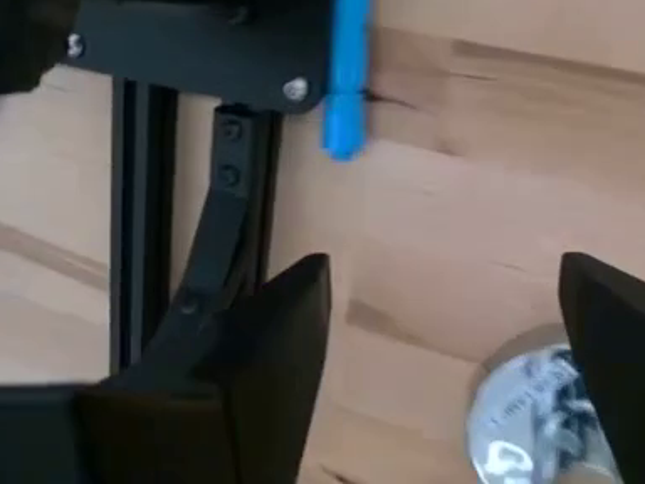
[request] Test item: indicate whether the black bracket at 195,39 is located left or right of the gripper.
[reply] left
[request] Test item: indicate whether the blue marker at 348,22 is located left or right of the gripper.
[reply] left
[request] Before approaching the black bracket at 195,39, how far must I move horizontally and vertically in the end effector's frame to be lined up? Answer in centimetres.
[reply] 9.3 left, 3.7 up
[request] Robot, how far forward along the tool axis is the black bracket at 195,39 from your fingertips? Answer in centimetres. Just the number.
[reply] 12.7
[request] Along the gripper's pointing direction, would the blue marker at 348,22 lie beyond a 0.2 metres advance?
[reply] no
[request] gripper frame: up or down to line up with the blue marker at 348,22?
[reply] up
